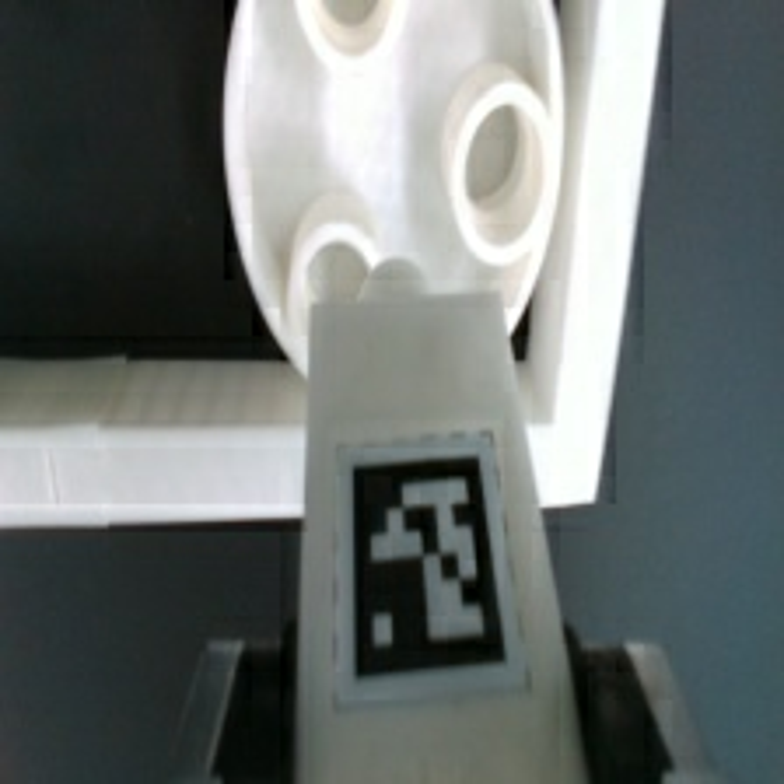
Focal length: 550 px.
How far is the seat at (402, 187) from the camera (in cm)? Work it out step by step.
True span ≈ 10.2 cm
Opposite edges: (229, 187), (558, 187)
Apparent span = 558 − 229 = 329 px
Depth = focal length × true span / apparent span = 550 × 10.2 / 329 = 17.1 cm
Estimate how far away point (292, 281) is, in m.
0.178
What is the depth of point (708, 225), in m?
0.214
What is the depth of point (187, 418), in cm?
18.2
